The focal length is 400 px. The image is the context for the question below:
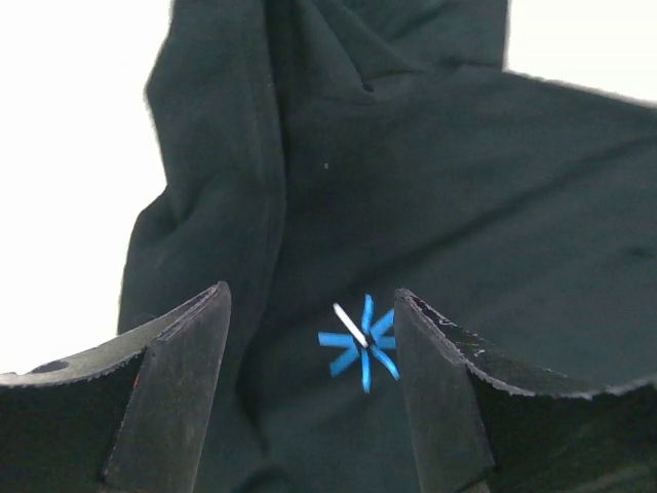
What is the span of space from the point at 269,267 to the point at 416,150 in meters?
0.109

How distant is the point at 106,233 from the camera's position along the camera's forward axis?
0.207 meters

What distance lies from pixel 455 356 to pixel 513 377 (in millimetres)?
15

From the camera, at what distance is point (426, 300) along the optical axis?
238 mm

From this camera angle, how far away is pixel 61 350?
0.208m

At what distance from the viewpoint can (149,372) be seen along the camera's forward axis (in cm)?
8.3

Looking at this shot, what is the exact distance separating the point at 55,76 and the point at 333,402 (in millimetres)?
222

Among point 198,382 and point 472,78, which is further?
point 472,78

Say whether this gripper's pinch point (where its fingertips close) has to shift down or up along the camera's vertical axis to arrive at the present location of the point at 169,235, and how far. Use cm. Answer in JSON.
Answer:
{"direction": "up", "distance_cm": 2.4}

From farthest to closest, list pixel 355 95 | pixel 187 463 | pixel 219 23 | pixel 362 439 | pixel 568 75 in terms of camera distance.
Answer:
pixel 568 75 > pixel 362 439 > pixel 355 95 > pixel 219 23 > pixel 187 463

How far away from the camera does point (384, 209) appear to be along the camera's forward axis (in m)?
0.233

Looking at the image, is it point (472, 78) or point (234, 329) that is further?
point (472, 78)

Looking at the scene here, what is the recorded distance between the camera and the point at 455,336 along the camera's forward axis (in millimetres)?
97

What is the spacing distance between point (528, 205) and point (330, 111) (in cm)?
13.8

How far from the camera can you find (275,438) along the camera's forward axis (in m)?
0.223

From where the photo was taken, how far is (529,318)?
25.5 cm

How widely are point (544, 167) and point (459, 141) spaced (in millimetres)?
61

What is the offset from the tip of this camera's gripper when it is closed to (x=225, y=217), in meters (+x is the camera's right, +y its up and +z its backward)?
(-0.045, 0.034, -0.051)

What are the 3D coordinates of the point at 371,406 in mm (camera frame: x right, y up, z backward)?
(26, -93, -237)

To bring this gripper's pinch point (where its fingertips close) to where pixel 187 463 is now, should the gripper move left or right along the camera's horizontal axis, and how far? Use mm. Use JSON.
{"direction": "left", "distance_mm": 31}

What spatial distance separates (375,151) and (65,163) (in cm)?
16.2

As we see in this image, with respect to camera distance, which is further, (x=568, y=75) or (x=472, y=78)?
(x=568, y=75)

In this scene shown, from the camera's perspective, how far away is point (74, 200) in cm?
20.1

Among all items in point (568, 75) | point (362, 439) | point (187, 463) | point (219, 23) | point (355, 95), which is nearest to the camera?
point (187, 463)

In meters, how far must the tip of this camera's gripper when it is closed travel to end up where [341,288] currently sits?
0.081

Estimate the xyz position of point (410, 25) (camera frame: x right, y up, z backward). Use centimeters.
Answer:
(4.8, 13.0, -23.2)

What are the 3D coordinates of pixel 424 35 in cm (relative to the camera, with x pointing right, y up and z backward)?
(5.7, 12.6, -23.5)
